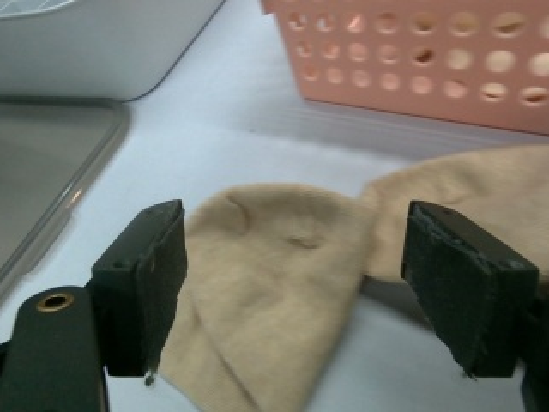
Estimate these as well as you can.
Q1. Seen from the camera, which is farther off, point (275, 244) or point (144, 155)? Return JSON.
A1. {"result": "point (144, 155)"}

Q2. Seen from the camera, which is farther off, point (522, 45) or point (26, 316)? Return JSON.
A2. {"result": "point (522, 45)"}

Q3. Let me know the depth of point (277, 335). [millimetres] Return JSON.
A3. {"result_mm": 138}

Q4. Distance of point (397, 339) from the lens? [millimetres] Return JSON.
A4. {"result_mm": 135}

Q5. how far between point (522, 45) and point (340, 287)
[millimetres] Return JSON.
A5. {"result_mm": 112}

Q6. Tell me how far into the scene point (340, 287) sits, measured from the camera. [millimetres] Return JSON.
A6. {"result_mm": 138}

